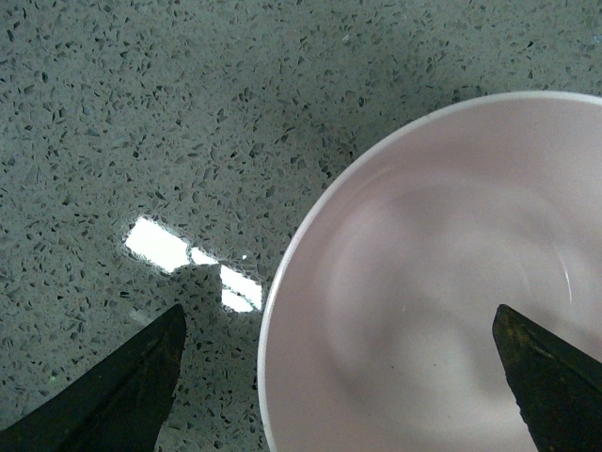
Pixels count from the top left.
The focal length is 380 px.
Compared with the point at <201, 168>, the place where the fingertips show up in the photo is lower.
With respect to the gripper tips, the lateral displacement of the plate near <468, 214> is 0.050 m to the right.
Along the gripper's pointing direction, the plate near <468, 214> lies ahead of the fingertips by 0.039 m.
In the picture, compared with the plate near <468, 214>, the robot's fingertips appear lower.
